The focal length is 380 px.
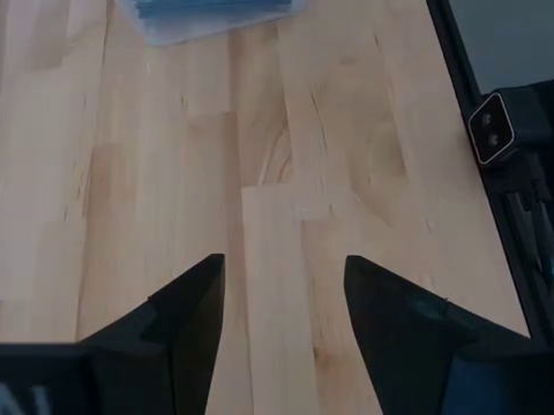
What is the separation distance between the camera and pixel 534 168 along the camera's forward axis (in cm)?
27.2

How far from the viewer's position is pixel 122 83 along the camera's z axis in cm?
37.2

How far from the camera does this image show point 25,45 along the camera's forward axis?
0.40 metres

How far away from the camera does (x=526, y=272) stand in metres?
0.29

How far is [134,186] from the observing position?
32.9 centimetres

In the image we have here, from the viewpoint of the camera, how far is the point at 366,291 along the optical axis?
0.295 ft

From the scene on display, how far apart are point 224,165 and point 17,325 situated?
21.4 cm

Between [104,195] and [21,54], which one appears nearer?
[104,195]

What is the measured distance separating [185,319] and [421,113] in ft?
1.09

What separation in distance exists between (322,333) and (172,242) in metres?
0.14

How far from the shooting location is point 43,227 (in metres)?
0.32

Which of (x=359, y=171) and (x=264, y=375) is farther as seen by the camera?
(x=359, y=171)

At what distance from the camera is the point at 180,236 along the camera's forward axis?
1.016 feet

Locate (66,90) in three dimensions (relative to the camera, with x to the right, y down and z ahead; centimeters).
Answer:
(-21.7, -12.1, 37.3)

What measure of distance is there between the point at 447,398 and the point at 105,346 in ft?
0.18

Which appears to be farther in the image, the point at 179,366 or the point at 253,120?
the point at 253,120

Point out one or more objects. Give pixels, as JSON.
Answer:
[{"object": "blue rectangular box", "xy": [215, 14]}]

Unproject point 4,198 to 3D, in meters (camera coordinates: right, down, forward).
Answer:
(-0.253, -0.008, 0.329)
